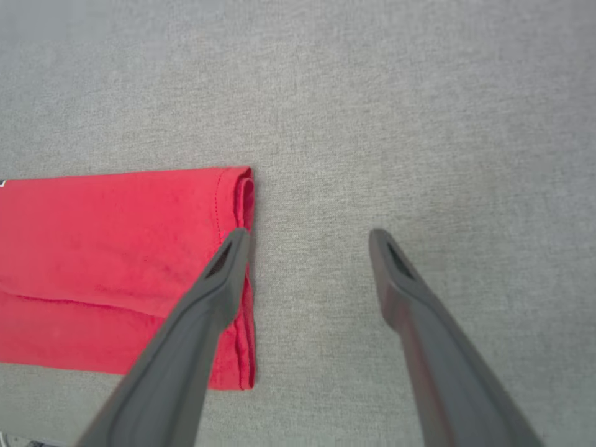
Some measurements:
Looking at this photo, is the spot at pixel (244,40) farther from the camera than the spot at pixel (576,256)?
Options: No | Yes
Yes
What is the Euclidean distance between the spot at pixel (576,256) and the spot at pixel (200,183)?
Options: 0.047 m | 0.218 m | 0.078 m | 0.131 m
0.218 m
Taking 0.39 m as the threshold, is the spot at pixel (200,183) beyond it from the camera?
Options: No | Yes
No
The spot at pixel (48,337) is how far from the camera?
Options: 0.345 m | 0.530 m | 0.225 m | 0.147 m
0.225 m
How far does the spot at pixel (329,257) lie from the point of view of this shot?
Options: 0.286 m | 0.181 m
0.181 m
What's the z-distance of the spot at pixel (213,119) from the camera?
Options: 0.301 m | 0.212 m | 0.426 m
0.212 m
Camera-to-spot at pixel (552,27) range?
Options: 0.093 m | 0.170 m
0.170 m
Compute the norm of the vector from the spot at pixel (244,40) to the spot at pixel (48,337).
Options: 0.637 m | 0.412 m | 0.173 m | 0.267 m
0.267 m
